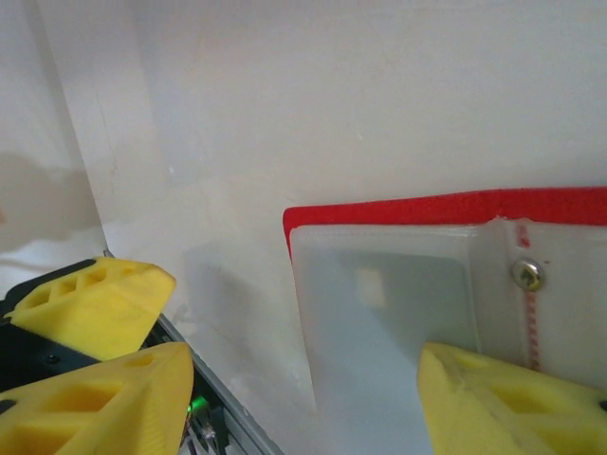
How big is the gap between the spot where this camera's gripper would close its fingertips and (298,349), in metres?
0.080

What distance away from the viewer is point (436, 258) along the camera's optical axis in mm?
89

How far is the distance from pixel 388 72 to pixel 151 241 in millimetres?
298

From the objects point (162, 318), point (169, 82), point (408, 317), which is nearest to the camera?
point (408, 317)

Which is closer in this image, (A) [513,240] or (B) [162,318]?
(A) [513,240]

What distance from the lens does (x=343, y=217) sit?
117mm

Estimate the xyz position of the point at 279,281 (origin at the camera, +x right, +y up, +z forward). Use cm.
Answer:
(-1.0, -2.4, 16.7)

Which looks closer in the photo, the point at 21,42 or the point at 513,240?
the point at 513,240

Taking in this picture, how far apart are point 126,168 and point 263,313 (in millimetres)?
220

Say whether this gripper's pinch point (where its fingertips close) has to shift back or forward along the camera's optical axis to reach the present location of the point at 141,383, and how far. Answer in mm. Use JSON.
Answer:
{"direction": "back", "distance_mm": 24}

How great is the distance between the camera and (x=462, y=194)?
0.276ft

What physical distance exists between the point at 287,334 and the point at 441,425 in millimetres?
101

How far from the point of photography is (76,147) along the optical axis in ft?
1.825

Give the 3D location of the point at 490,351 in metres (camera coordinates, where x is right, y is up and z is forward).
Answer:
(0.043, -0.028, 0.085)

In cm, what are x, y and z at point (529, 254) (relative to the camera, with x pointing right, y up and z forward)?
(4.6, -0.5, 7.5)

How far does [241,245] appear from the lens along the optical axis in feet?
0.615

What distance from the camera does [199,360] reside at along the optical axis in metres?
0.316

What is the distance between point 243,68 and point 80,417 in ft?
0.404

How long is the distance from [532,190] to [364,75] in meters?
0.050

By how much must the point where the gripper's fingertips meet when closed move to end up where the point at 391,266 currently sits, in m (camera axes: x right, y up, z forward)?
(0.023, 0.023, 0.007)

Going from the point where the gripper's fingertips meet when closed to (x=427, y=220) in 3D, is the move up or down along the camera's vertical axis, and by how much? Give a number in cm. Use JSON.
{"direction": "up", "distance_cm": 3.5}

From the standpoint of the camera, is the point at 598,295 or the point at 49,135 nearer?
the point at 598,295

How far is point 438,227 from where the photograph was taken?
88 mm

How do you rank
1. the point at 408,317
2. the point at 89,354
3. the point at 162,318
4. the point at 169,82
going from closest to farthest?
the point at 408,317 → the point at 89,354 → the point at 169,82 → the point at 162,318

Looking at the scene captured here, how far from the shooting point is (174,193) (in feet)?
0.817

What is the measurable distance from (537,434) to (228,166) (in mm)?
149

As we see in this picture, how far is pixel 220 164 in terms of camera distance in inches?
7.08
